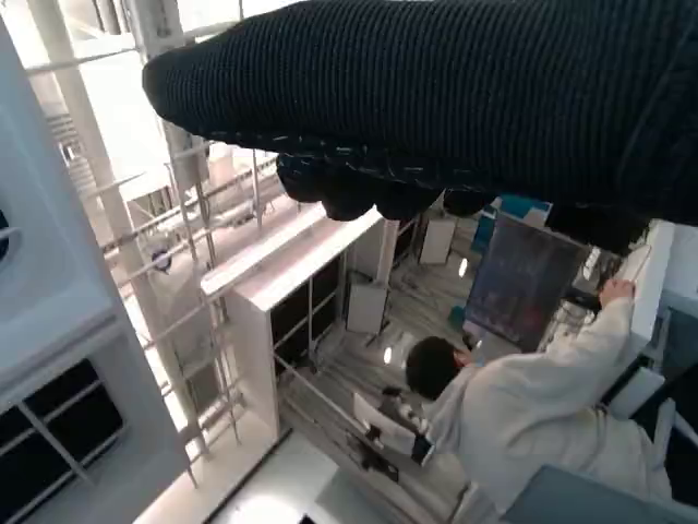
Distance of pixel column 386, row 26 from camera < 100 mm?
Answer: Yes.
Distance of pixel column 393, row 48 from camera < 100 mm?
Answer: Yes.
I need the actual distance from pixel column 386, row 26 to pixel column 393, row 48, not the on-screen one. In millimetres, please. Use a full sentence.
Answer: Pixel column 386, row 26 and pixel column 393, row 48 are 4 mm apart.
